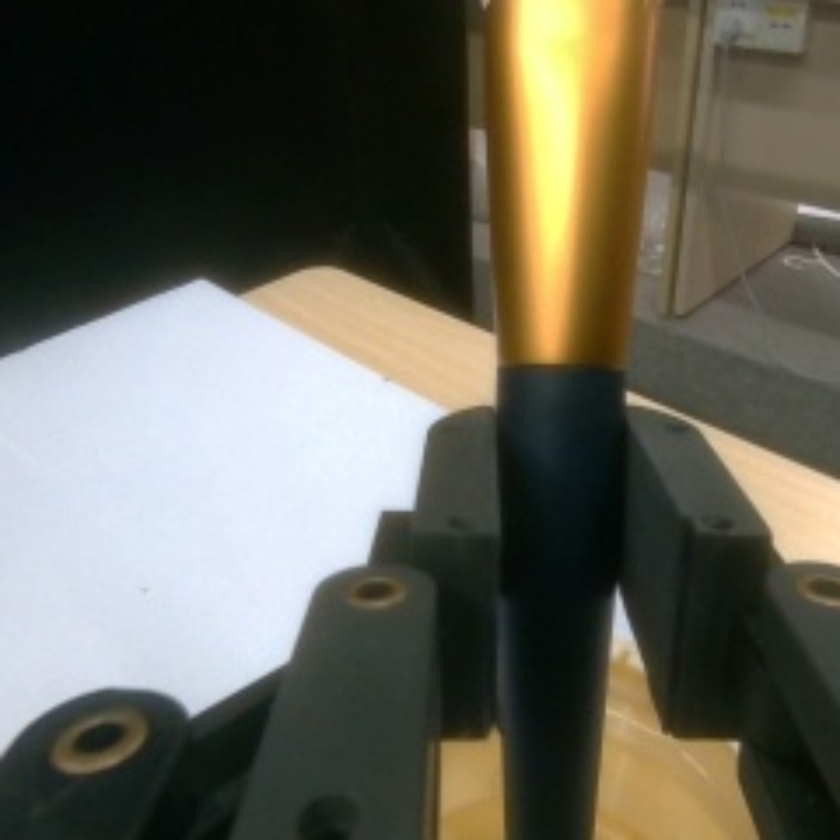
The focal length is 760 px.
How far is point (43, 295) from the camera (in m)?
0.790
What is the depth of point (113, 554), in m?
0.317
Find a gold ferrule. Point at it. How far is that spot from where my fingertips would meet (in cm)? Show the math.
Where the fingertips would meet: pixel (545, 463), depth ≈ 11.2 cm
Gold ferrule: pixel (572, 47), depth ≈ 7.6 cm
Forward = object depth - fingertip depth = 7.6 - 11.2 = -3.6 cm
Right of the fingertips ≈ 0.0 cm
Down from the fingertips ≈ -4.4 cm
Straight-line distance = √(forward² + right² + down²) = √((-3.6)² + 0.0² + (-4.4)²) = 5.7 cm
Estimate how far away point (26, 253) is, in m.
0.762
